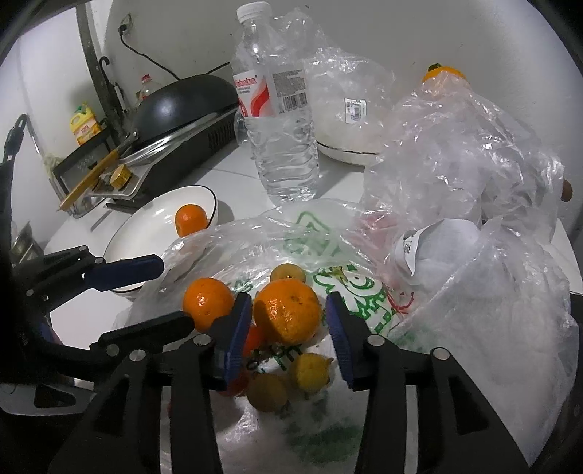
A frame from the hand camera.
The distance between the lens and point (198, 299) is 0.139 m.
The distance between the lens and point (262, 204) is 0.274 m.
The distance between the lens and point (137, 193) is 0.270 m.
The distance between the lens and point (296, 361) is 0.123 m.
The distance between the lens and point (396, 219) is 0.134 m.
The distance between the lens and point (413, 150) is 0.127 m.
